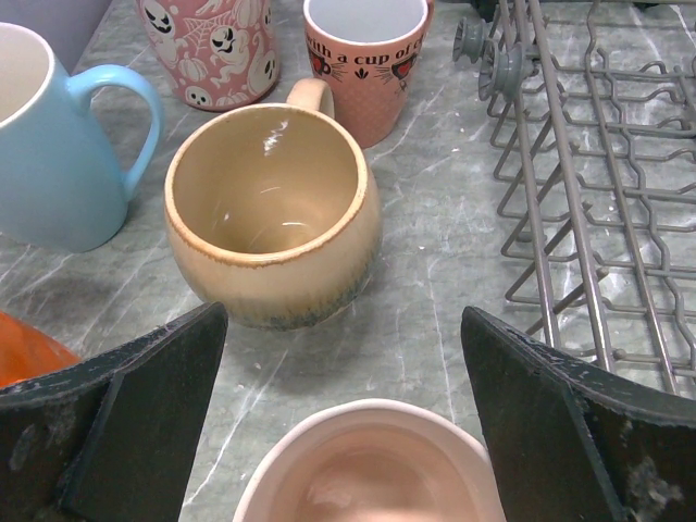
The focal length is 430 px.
Question: will need to grip the tan cup at pixel (274, 220), how wide is it
Round it. Answer in a sentence.
Answer: From the image, the width of the tan cup at pixel (274, 220) is estimated at 9 centimeters.

Question: What depth does the camera see the light blue mug at pixel (66, 190) at? Round it. Answer in a sentence.
Answer: Along the camera's viewing axis, the light blue mug at pixel (66, 190) is 21 centimeters out.

